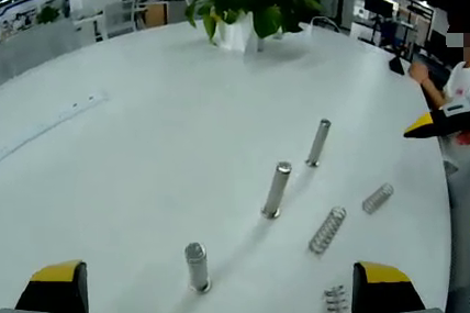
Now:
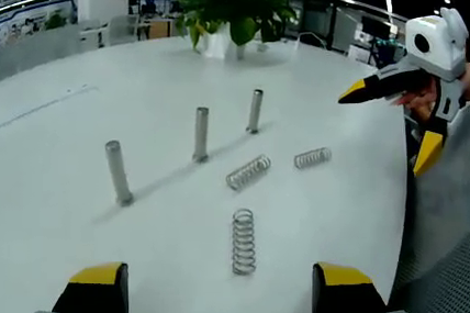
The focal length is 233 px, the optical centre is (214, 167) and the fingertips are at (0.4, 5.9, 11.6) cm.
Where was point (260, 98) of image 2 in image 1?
[327, 130]
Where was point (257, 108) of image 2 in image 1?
[322, 141]
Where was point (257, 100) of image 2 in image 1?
[323, 133]
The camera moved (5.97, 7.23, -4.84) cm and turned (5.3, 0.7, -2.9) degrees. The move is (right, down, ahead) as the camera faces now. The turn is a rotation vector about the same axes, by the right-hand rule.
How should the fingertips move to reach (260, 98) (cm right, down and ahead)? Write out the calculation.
Match in image 1: (327, 130)
Lens distortion: too large to triangulate
Depth by eye ≈ 27.2 cm
Right of the camera ≈ 5.7 cm
Down from the camera ≈ -8.5 cm
From the fingertips = (right, down, depth) - fingertips = (5.7, -8.5, 27.2) - (0.4, 5.9, 11.6) = (5.3, -14.4, 15.6) cm
Is that point where the fingertips would close? no
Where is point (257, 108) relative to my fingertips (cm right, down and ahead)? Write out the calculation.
Match in image 1: (322, 141)
Lens distortion: too large to triangulate
Depth by eye ≈ 27.9 cm
Right of the camera ≈ 5.4 cm
Down from the camera ≈ -7.4 cm
From the fingertips = (right, down, depth) - fingertips = (5.4, -7.4, 27.9) - (0.4, 5.9, 11.6) = (5.0, -13.3, 16.3) cm
Is that point where the fingertips would close? no
